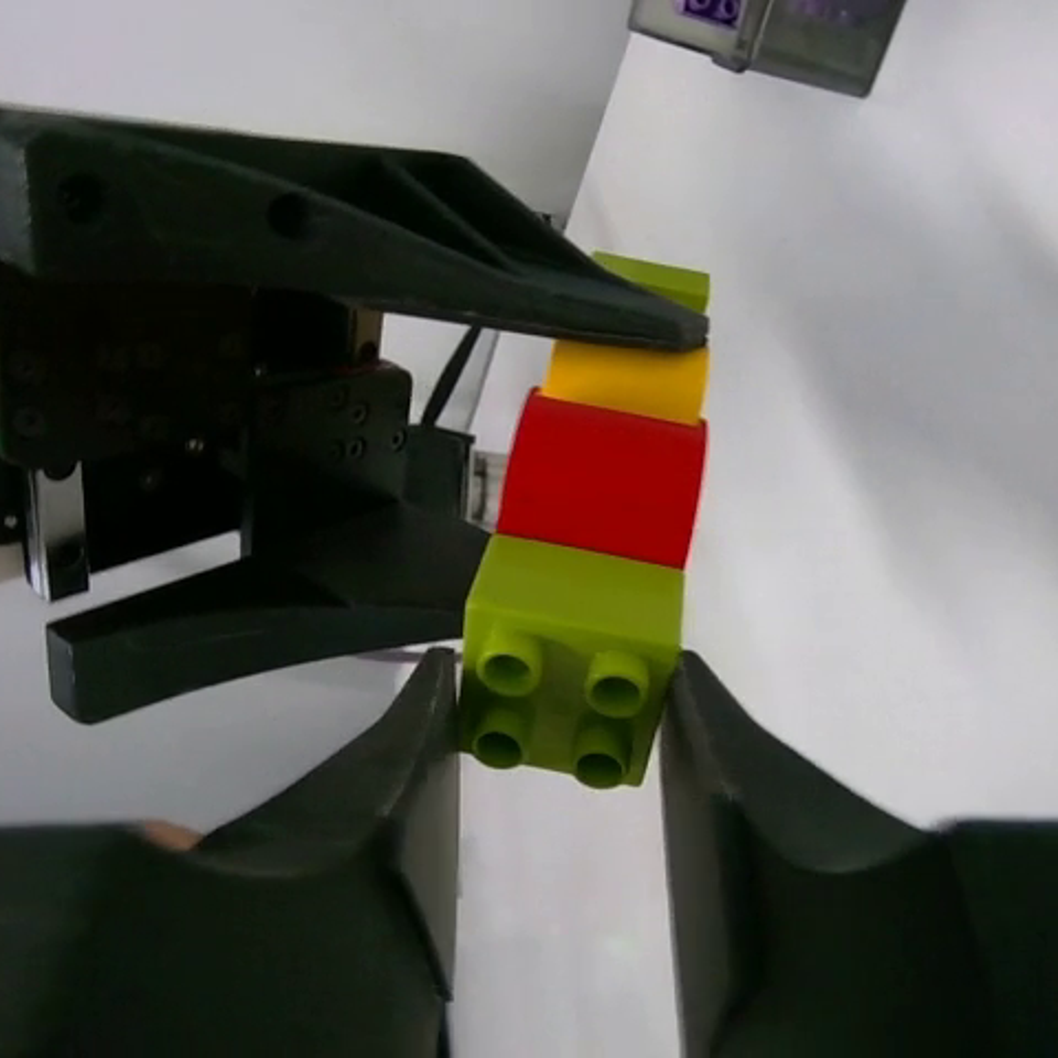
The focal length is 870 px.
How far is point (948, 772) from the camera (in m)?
0.30
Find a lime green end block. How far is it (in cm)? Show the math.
Pixel: (571, 629)
Edge pixels: (545, 767), (588, 555)
Size in pixels = √((588 − 545)² + (767 − 555)²) = 216 px
True size ≈ 3.4 cm
Depth = focal length × true size / size in pixels = 870 × 3.4 / 216 = 13.7 cm
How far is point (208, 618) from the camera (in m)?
0.18
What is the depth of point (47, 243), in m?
0.13
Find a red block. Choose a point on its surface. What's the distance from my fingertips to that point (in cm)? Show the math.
Where the fingertips would meet: at (568, 666), depth ≈ 14.9 cm
Red block: at (600, 479), depth ≈ 14.1 cm
Ahead = object depth − fingertip depth = 14.1 − 14.9 = -0.8 cm
Right of the fingertips ≈ 0.5 cm
Down from the fingertips ≈ -3.1 cm
Total distance = √(ahead² + right² + down²) = √((-0.8)² + 0.5² + (-3.1)²) = 3.2 cm
